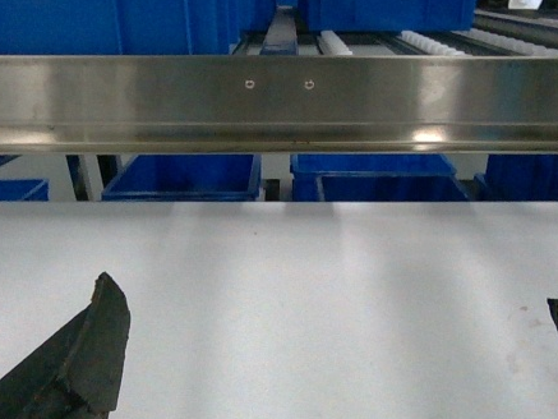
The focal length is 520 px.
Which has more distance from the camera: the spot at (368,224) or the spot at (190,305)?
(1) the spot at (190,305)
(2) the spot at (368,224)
(2)
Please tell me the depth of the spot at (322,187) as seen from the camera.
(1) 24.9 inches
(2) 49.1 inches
(2)
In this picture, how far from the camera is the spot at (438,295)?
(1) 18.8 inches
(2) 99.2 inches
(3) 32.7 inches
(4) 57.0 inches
(1)
